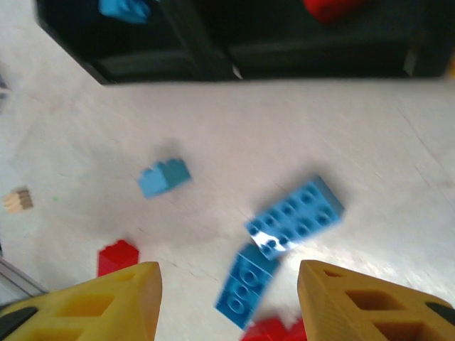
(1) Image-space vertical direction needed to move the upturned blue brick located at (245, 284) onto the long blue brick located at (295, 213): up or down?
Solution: up
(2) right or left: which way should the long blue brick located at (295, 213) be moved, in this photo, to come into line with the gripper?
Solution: left
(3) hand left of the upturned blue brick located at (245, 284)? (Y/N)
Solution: Y.
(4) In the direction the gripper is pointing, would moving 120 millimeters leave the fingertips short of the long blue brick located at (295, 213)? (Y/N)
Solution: N.
